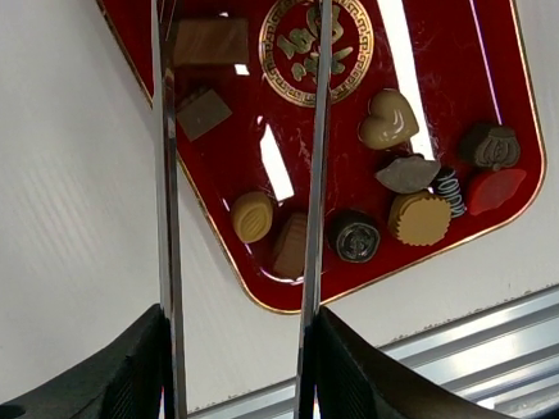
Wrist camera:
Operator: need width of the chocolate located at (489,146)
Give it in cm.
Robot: 2.0cm
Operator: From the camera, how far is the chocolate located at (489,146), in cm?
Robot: 24.8cm
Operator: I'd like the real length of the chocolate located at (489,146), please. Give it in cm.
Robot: 2.9cm
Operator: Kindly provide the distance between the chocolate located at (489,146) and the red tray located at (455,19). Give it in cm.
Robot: 6.3cm
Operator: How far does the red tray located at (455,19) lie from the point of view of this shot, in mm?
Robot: 239mm
